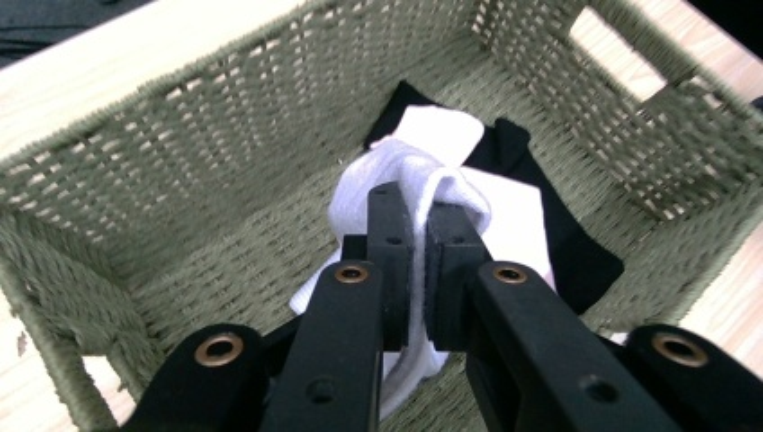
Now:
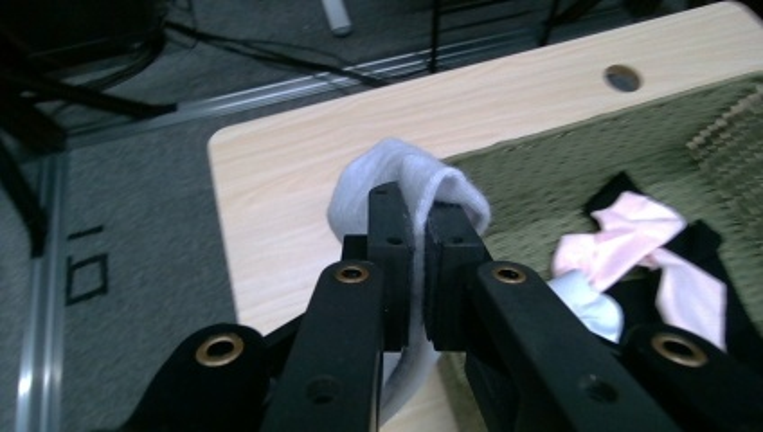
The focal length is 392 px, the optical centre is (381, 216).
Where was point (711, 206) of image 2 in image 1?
[513, 96]
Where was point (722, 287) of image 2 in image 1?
[539, 193]
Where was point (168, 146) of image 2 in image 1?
out of view
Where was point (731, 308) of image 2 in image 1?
[553, 214]
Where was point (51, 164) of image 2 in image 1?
out of view
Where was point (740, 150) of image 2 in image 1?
[521, 18]
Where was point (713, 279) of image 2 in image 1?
[529, 186]
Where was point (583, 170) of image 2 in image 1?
[352, 92]
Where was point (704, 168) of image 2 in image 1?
[496, 52]
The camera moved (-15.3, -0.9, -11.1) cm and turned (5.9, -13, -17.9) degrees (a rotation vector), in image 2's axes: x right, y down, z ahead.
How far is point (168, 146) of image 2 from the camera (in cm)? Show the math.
Same point in image 1: out of view, so can't triangulate
Depth by eye ≈ 124.5 cm
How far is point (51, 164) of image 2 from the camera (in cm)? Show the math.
Same point in image 1: out of view, so can't triangulate
Depth by eye ≈ 121.5 cm
